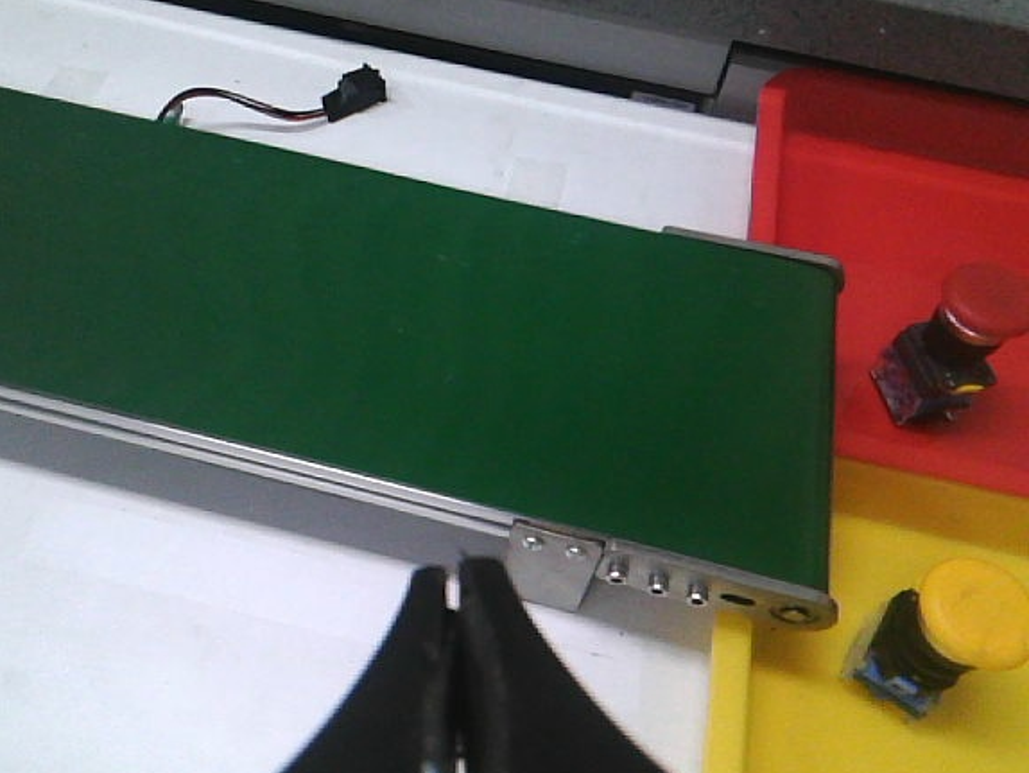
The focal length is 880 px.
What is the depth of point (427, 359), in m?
0.35
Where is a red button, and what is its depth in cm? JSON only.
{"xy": [983, 295], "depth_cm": 36.2}
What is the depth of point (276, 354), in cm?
34.6
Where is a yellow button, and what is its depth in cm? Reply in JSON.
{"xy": [976, 605], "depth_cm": 29.5}
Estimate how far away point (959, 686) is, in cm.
35.4
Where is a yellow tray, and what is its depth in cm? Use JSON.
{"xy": [811, 761], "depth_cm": 33.7}
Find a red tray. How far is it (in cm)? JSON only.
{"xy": [891, 178], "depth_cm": 51.3}
